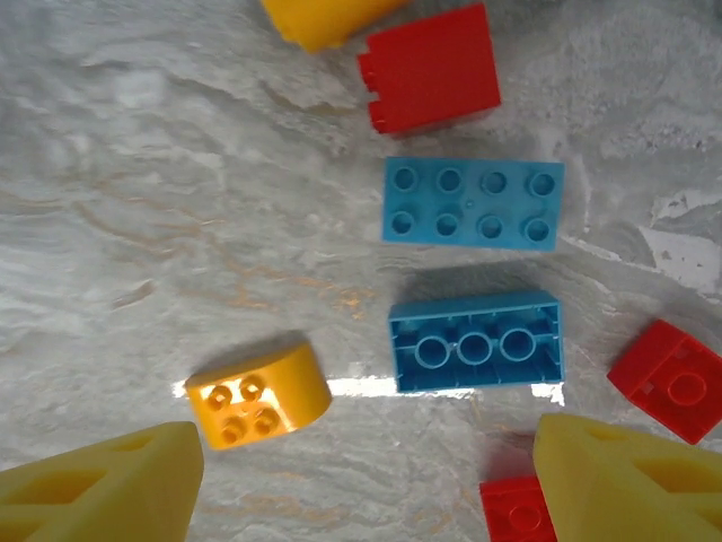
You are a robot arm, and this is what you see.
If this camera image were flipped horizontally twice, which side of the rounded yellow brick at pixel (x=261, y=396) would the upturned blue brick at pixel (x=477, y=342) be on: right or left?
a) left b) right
b
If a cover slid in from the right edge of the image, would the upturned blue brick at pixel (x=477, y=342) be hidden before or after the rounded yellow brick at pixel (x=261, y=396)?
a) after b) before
b
